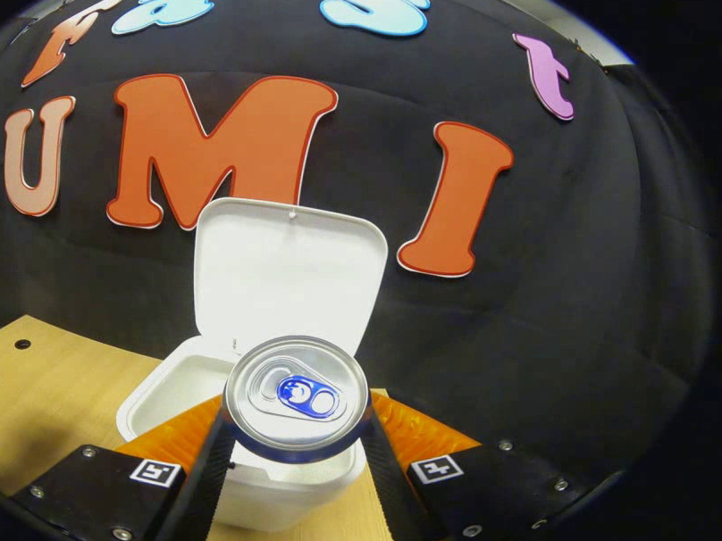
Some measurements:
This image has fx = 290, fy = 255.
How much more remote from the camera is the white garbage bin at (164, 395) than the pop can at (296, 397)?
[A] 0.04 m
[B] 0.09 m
B
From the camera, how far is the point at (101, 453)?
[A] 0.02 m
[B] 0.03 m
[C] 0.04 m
C
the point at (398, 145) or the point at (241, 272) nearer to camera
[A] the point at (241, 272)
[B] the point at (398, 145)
A
